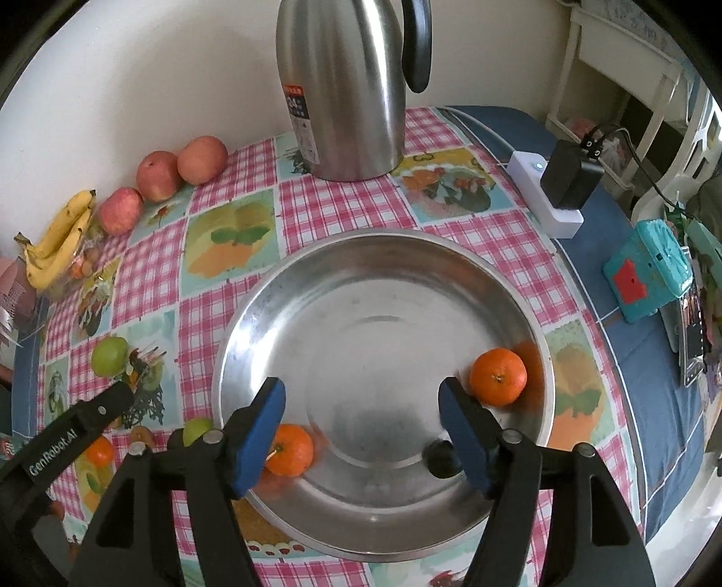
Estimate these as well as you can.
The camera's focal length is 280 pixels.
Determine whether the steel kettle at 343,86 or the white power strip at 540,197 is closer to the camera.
The steel kettle, I think.

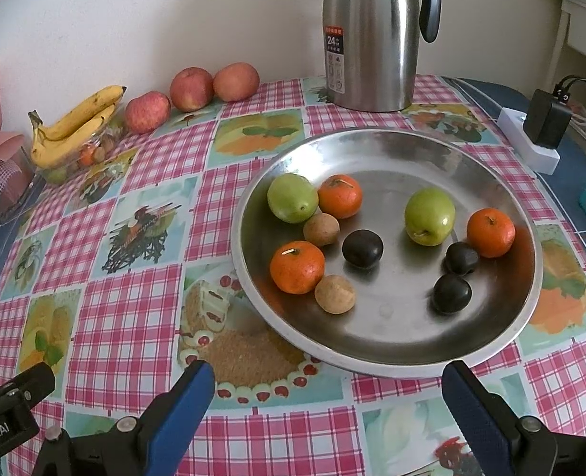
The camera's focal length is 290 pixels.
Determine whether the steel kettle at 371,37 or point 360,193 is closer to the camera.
Point 360,193, I think.

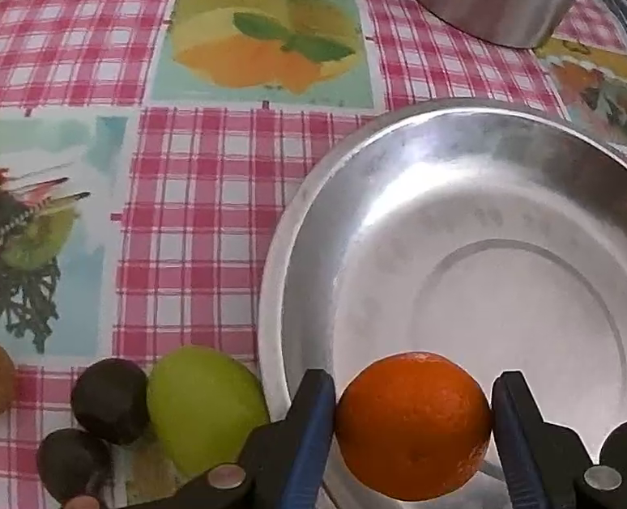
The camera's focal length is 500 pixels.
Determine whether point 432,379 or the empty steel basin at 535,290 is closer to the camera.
Point 432,379, I think.

